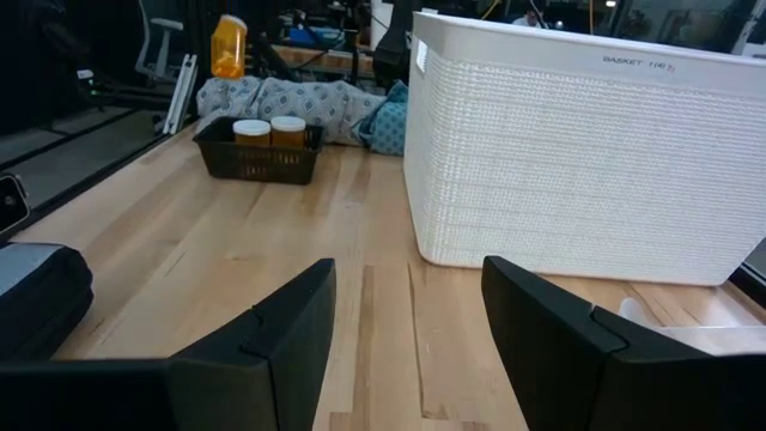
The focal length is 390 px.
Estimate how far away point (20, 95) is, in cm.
254.0
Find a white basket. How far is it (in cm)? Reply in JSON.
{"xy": [587, 149], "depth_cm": 31.9}
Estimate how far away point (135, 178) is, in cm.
47.6
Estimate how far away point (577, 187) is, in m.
0.340
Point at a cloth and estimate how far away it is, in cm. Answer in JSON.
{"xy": [333, 105], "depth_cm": 60.8}
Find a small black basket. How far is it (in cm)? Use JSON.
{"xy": [272, 163], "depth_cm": 48.7}
